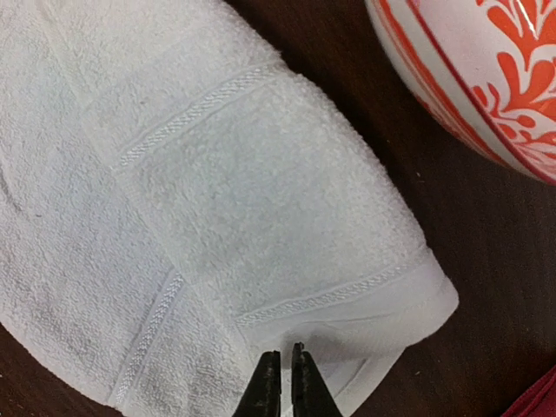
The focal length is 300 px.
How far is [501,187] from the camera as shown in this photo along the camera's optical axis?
116 millimetres

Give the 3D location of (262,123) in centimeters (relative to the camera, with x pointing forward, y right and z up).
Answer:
(8.5, -0.6, 2.4)

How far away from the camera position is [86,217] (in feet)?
0.301

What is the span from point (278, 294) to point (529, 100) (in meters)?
0.127

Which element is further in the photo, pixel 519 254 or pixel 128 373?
pixel 519 254

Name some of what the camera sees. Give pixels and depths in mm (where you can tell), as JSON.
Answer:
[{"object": "towel", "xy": [261, 191], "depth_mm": 89}, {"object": "bowl", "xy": [469, 78]}]

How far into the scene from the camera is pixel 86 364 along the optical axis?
89mm

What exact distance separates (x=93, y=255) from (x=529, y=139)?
0.164 metres

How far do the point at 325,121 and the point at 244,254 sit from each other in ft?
0.159

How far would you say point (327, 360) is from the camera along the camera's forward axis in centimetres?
10.2

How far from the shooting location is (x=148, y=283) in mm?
97

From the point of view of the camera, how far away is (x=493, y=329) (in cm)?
12.7

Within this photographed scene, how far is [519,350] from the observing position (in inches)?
5.30

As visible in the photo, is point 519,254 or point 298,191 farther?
point 519,254

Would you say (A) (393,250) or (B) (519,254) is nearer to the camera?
(A) (393,250)

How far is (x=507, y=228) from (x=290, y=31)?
0.450 ft

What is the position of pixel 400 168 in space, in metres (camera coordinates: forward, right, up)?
(0.108, 0.046, 0.015)

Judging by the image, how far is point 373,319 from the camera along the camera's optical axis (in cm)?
9.1
